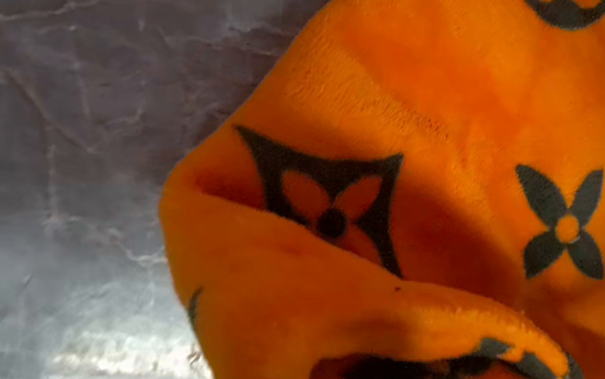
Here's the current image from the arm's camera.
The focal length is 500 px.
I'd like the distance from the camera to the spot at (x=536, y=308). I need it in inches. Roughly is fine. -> 7
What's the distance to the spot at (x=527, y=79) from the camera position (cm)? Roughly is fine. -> 16
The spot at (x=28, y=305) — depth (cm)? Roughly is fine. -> 15
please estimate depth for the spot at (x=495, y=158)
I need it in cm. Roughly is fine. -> 17
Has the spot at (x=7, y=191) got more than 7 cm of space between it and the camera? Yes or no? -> yes
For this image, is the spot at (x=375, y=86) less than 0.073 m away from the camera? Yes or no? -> no
